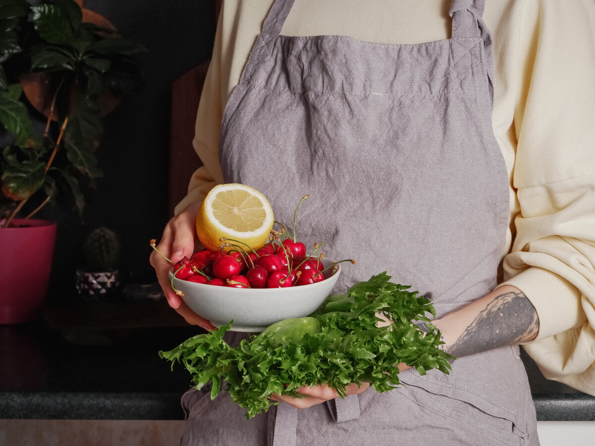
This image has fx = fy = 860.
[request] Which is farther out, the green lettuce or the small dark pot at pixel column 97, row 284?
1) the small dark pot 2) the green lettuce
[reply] 1
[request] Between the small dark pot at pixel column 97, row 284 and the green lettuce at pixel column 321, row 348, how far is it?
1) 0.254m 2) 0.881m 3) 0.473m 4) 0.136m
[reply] 2
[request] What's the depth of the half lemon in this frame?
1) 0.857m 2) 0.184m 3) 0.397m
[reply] 1
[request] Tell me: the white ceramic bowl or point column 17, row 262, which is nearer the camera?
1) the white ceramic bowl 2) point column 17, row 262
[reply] 1
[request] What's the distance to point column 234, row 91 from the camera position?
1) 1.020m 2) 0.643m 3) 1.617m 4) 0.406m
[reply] 1
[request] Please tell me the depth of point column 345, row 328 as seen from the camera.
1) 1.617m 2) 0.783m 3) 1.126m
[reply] 2
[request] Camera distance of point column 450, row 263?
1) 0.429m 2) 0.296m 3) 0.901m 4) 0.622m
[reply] 3
